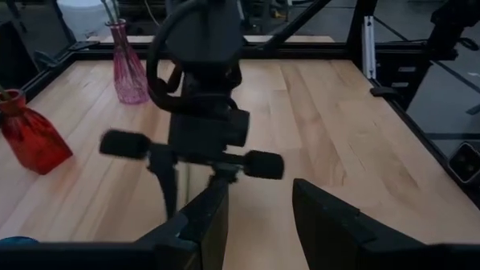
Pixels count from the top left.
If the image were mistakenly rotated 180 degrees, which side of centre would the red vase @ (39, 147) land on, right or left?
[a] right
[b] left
[a] right
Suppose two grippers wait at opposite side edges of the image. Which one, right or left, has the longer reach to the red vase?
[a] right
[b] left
[a] right
